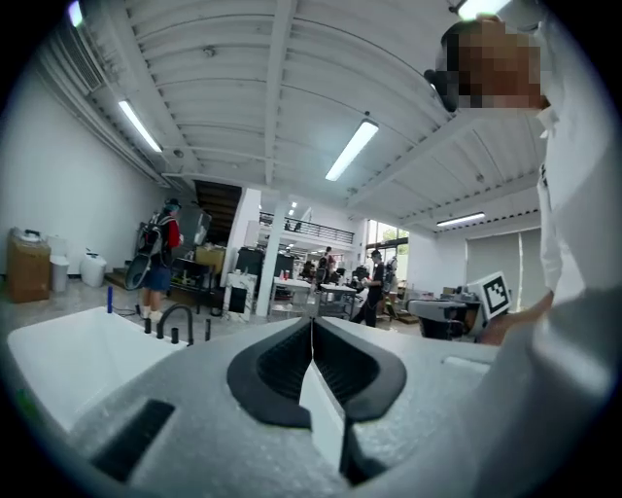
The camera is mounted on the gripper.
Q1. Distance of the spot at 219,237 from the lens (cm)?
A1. 421.8 centimetres

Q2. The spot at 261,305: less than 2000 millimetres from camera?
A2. nope

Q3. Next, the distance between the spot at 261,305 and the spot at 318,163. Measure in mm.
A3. 2929 millimetres

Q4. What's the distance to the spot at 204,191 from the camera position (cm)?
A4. 325.7 centimetres

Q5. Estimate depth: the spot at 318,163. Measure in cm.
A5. 242.6 centimetres

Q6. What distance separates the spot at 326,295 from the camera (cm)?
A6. 308.1 centimetres

